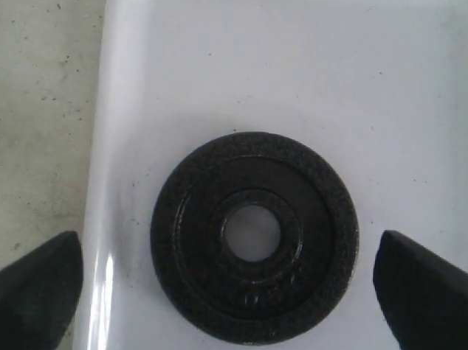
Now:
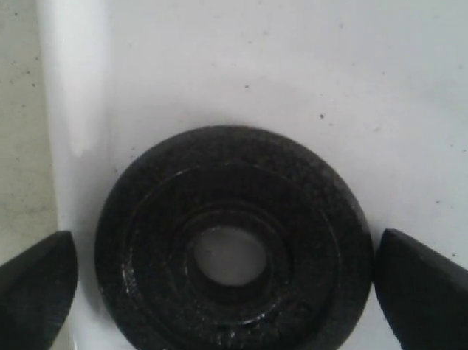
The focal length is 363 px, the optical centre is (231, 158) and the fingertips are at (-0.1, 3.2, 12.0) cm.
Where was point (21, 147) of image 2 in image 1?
[60, 164]
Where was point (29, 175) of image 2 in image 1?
[62, 187]
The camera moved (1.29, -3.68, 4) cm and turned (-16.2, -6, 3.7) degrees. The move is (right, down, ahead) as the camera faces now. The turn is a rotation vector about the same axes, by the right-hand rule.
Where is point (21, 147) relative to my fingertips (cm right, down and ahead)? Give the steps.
Match in image 1: (60, 164)
Lens distortion: small
With the camera's turn undone = (60, 164) rotated by (16.2, 6, -3.7) degrees = (98, 71)
Parallax in x = 98 - 21 = 77 px
Pixels from centre = 98 - 231 = -133 px
Depth = (focal length * move right - pixels from centre * move ahead) / parallax = (363 * 1.29 - (-133) * 4) / 77 = (468.27 - (-532)) / 77 = 1000.27 / 77 = 13.0 cm
Right of the camera = (x - centre x) * depth / focal length = (21 - 231) * 13.0 / 363 = -7.5 cm
Down from the camera = (y - centre y) * depth / focal length = (147 - 158) * 13.0 / 363 = -0.4 cm
Offset = (right, down, depth) - fingertips = (-7.5, -0.4, 13.0) - (-0.1, 3.2, 12.0) = (-7.4, -3.6, 1.0) cm
Is that point where the fingertips would close? no
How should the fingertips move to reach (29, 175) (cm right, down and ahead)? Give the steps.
Match in image 1: (62, 187)
Lens distortion: small
With the camera's turn undone = (62, 187) rotated by (16.2, 6, -3.7) degrees = (103, 94)
Parallax in y = 94 - 175 = -81 px
Pixels from centre = 94 - 158 = -64 px
Depth = (focal length * move down - pixels from centre * move ahead) / parallax = (363 * (-3.68) - (-64) * 4) / (-81) = (-1335.84 - (-256)) / (-81) = -1079.84 / (-81) = 13.3 cm
Right of the camera = (x - centre x) * depth / focal length = (29 - 231) * 13.3 / 363 = -7.4 cm
Down from the camera = (y - centre y) * depth / focal length = (175 - 158) * 13.3 / 363 = 0.6 cm
Offset = (right, down, depth) - fingertips = (-7.4, 0.6, 13.3) - (-0.1, 3.2, 12.0) = (-7.3, -2.6, 1.3) cm
Is that point where the fingertips would close? no
